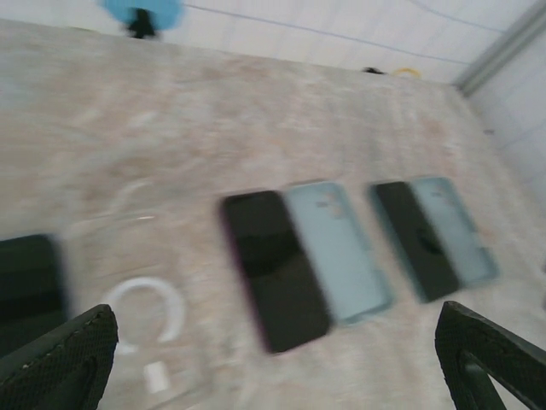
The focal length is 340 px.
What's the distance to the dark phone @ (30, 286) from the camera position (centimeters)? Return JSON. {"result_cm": 22.2}
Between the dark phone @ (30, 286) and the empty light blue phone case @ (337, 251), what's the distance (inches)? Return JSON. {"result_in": 10.3}
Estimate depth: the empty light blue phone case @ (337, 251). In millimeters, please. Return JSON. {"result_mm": 347}
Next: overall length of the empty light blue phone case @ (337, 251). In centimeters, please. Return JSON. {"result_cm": 14.8}
